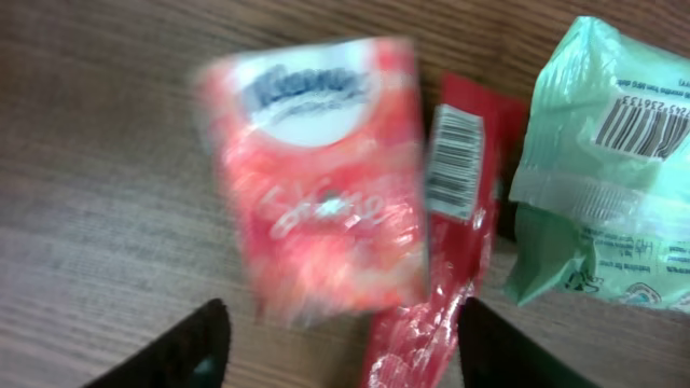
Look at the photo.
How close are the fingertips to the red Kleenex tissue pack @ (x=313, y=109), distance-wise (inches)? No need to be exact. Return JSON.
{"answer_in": 2}
